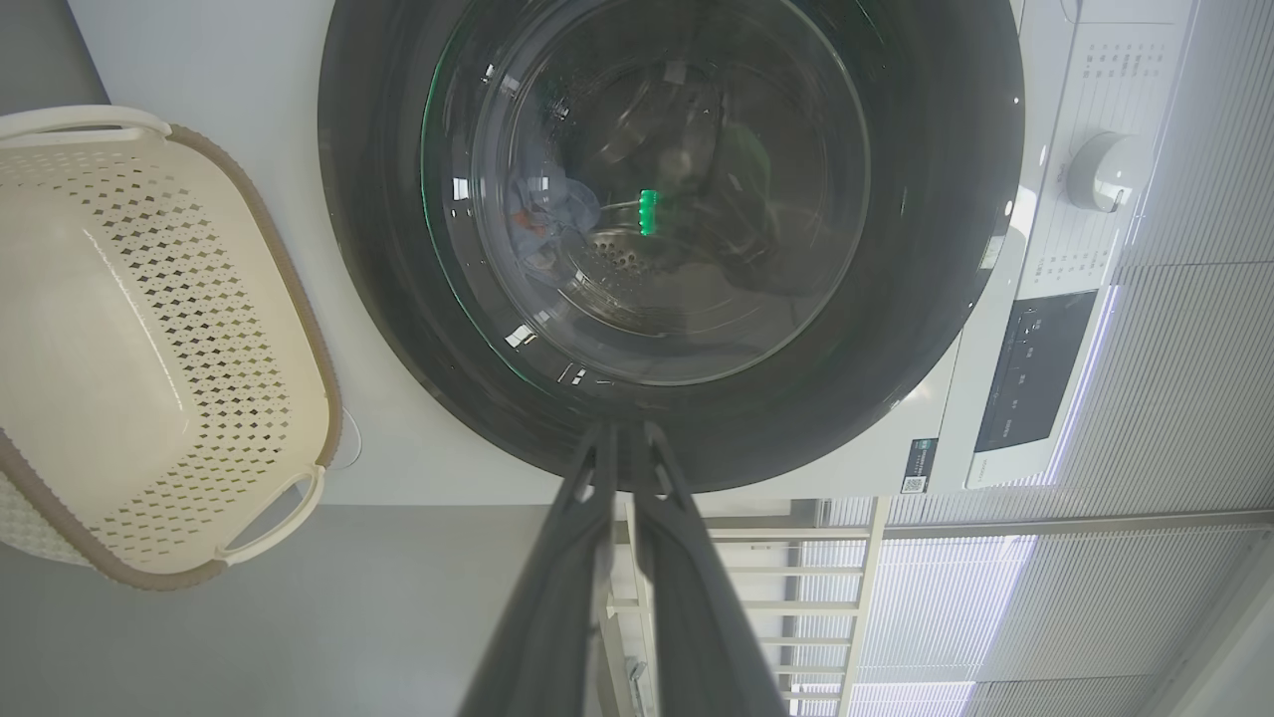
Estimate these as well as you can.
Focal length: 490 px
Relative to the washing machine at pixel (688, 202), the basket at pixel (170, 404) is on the left in the image.
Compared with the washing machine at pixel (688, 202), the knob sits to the right in the photo.
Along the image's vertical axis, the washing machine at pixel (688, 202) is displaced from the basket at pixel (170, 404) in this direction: up.
